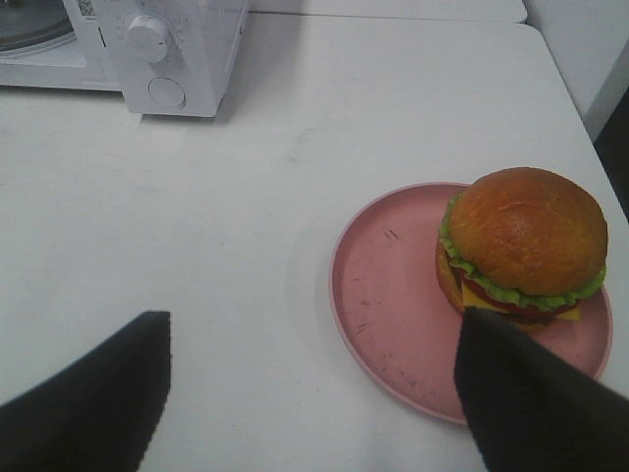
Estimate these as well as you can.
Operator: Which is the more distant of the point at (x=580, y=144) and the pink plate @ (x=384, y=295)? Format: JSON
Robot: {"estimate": "point at (x=580, y=144)"}
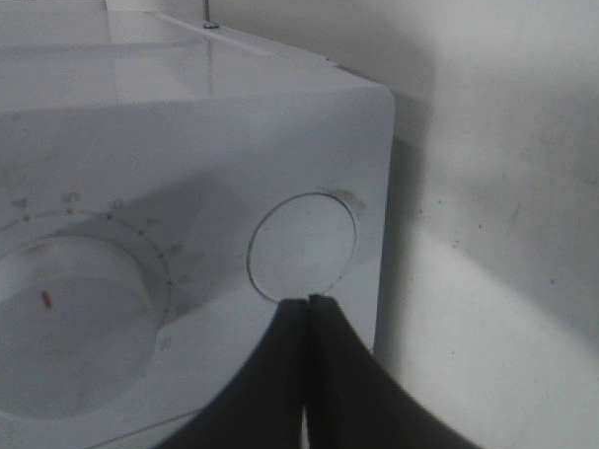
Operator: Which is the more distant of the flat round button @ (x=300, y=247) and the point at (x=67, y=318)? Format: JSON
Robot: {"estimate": "flat round button @ (x=300, y=247)"}
